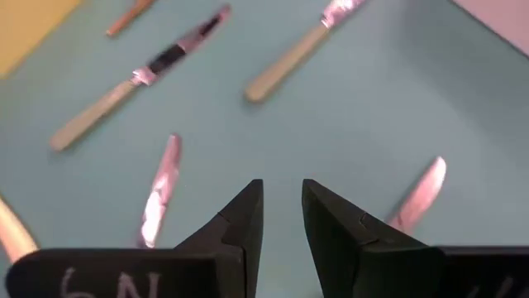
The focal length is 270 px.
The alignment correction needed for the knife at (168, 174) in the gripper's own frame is 0.094 m left and 0.050 m down.
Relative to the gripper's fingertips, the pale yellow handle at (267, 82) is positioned 0.006 m left, 0.027 m up and 0.148 m forward.
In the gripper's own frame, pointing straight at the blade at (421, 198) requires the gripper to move down.
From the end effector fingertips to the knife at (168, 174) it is 0.162 m.
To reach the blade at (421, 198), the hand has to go right.
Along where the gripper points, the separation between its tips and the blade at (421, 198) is 0.085 m.
